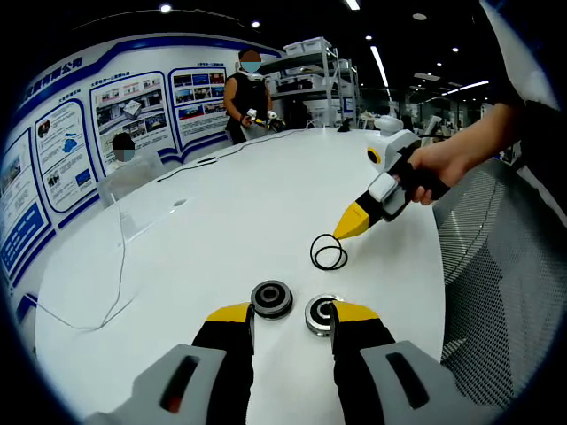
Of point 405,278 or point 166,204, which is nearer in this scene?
point 405,278

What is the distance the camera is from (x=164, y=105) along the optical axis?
5.081ft

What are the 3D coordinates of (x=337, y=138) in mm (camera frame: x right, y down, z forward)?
(293, -478, 1043)

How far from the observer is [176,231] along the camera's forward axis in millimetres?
344

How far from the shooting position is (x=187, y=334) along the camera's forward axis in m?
0.156

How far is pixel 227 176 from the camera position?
608 millimetres

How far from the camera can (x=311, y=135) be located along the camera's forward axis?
1269 mm

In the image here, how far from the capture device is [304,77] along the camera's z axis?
1.984m

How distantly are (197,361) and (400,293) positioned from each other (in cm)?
20.6

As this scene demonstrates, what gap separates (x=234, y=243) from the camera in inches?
11.48

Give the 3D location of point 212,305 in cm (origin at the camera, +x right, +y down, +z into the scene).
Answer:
(-9.1, 10.6, 19.2)

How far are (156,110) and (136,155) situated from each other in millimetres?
569

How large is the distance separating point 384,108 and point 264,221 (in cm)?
649.5

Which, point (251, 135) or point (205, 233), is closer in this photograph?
point (205, 233)

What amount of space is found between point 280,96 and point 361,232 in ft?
8.960

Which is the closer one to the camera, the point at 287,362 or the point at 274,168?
the point at 287,362

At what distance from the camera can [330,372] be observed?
0.386 feet
